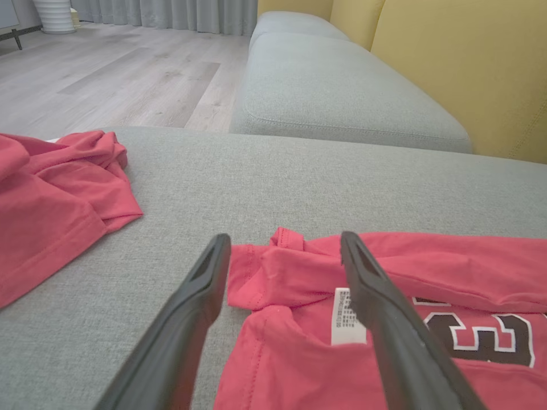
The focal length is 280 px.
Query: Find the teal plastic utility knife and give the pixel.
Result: I can't spot any teal plastic utility knife.
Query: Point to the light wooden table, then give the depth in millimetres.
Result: I don't see the light wooden table anywhere in the frame.
